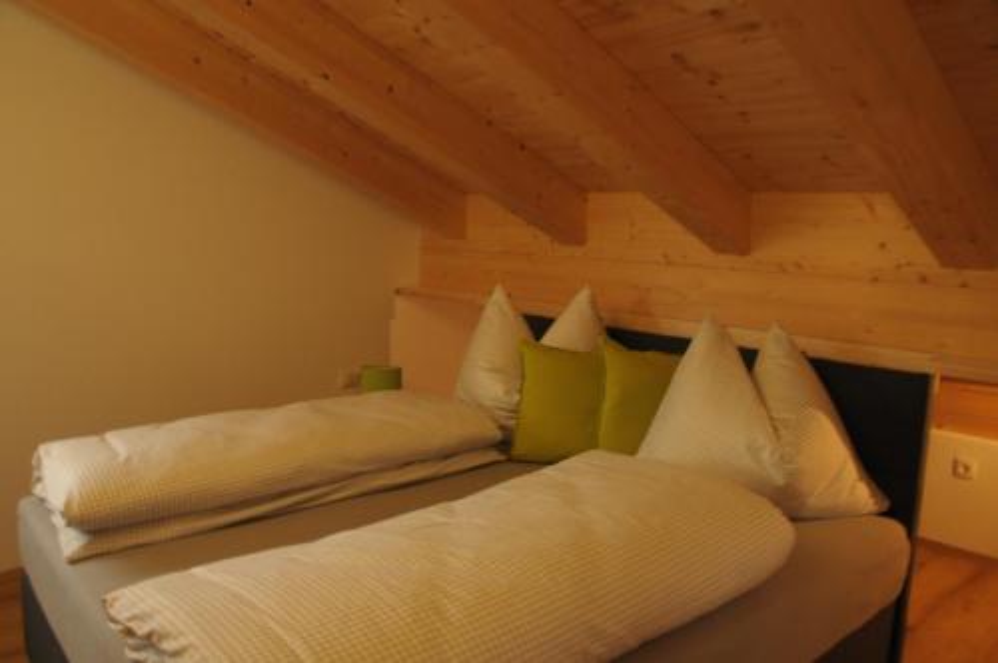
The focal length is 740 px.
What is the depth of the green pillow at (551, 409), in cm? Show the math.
Edge pixels: (538, 342), (538, 462)
Real span: about 38.0 cm
Apparent span = 462 - 342 = 120 px
Distance from the camera = focal length * real span / apparent span = 740 * 38.0 / 120 = 234.3 cm
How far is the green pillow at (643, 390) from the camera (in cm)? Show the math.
Edge pixels: (643, 350), (620, 453)
Real span: about 31.9 cm
Apparent span = sqrt((643 - 620)^2 + (453 - 350)^2) = 106 px
Distance from the camera = focal length * real span / apparent span = 740 * 31.9 / 106 = 222.7 cm
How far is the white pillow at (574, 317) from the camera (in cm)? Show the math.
Edge pixels: (591, 289), (546, 345)
Real span: about 25.3 cm
Apparent span = sqrt((591 - 546)^2 + (345 - 289)^2) = 72 px
Distance from the camera = focal length * real span / apparent span = 740 * 25.3 / 72 = 260.0 cm
